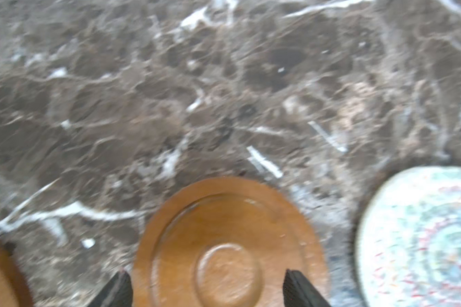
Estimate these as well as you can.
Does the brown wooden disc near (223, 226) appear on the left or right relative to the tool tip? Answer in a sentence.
For the brown wooden disc, it's right.
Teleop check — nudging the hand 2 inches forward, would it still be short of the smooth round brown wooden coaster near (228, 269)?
nope
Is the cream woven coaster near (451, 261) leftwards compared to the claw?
nope
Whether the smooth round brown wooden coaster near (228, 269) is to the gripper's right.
yep
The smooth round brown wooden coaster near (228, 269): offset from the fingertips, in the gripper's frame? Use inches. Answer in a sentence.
Move the gripper 0.5 inches right, 1.0 inches down and 1.1 inches forward.
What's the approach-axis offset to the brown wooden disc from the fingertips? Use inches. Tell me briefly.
The brown wooden disc: 1.6 inches.
